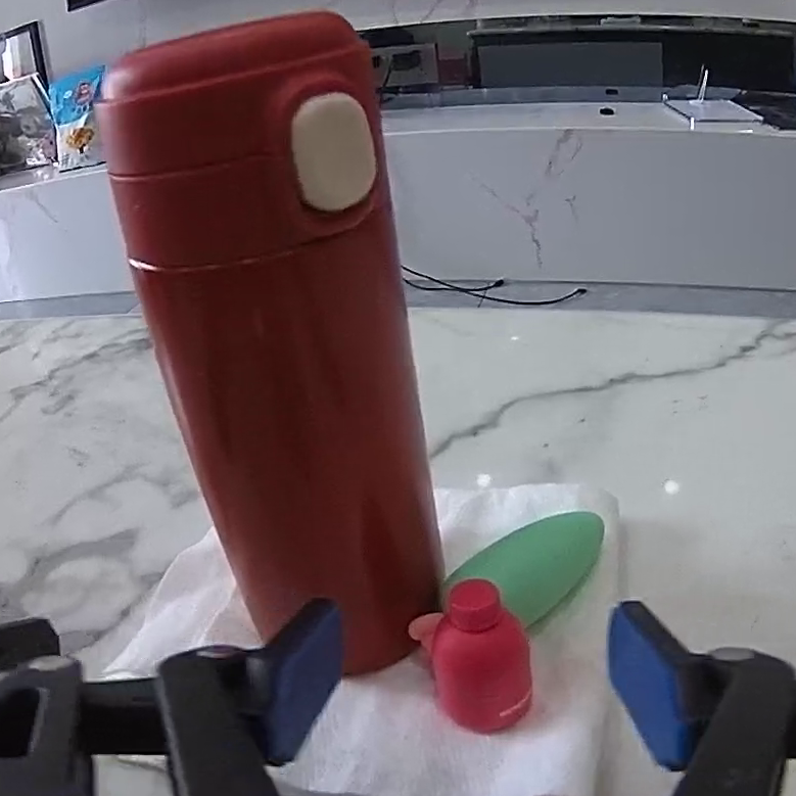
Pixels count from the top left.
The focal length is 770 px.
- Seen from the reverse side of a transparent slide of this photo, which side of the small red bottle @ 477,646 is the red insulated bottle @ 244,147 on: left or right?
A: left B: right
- B: right
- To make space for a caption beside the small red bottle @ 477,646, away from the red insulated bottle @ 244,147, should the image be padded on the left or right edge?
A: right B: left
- A: right
